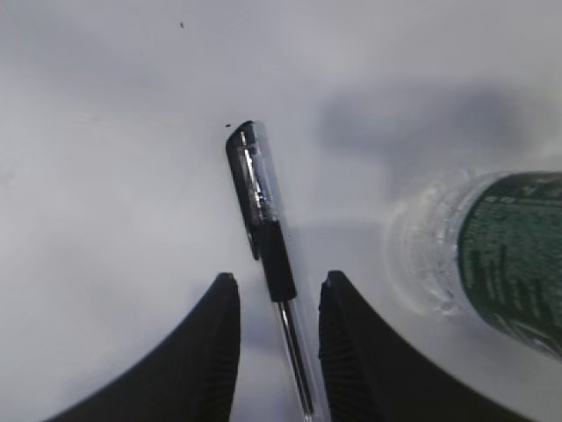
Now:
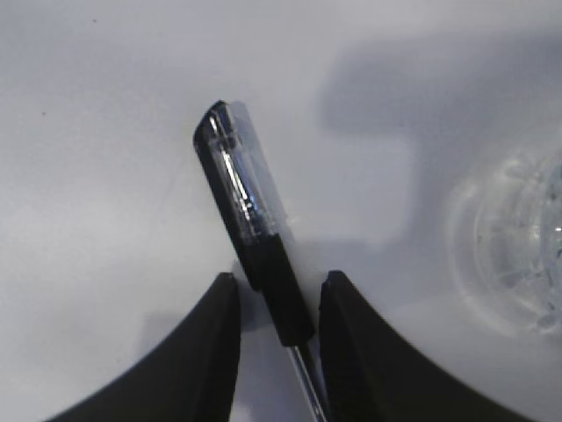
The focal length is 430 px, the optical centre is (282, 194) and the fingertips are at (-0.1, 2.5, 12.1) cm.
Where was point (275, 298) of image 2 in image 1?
[271, 266]
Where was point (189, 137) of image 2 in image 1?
[216, 145]
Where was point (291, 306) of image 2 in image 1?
[282, 273]
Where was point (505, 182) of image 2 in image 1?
[424, 204]
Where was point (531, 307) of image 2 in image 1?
[437, 295]
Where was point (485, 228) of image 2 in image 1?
[409, 235]
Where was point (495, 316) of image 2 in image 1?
[413, 300]
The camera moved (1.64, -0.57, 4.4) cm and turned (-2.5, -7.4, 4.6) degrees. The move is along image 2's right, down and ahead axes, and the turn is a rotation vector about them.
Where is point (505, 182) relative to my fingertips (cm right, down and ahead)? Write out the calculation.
Match in image 1: (424, 204)
Lens distortion: small, but the shift is too small to rely on once the turn is undone
Depth by eye ≈ 13.0 cm
Right of the camera = (x − centre x) × depth ÷ focal length = (505 − 282) × 13.0 ÷ 430 = 6.7 cm
Down from the camera = (y − centre y) × depth ÷ focal length = (182 − 194) × 13.0 ÷ 430 = -0.4 cm
From the fingertips = (right, down, depth) − fingertips = (6.7, -0.4, 13.0) − (-0.1, 2.5, 12.1) = (6.8, -2.9, 0.9) cm
Between the fingers? no
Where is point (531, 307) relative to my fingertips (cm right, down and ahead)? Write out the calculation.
Match in image 1: (437, 295)
Lens distortion: small
Corrected for the turn = (437, 295) rotated by (2.5, 7.4, -4.6) degrees = (509, 265)
Parallax in y = 265 − 307 = -42 px
Pixels from centre = 265 − 194 = 71 px
Depth = (focal length × move down − pixels from centre × move ahead) ÷ parallax = (430 × (-0.57) − 71 × 4.4) ÷ (-42) = (-245.1 − 312.4) ÷ (-42) = -557.5 ÷ (-42) = 13.3 cm
Right of the camera = (x − centre x) × depth ÷ focal length = (531 − 282) × 13.3 ÷ 430 = 7.7 cm
Down from the camera = (y − centre y) × depth ÷ focal length = (307 − 194) × 13.3 ÷ 430 = 3.5 cm
From the fingertips = (right, down, depth) − fingertips = (7.7, 3.5, 13.3) − (-0.1, 2.5, 12.1) = (7.8, 1.0, 1.2) cm
Between the fingers? no
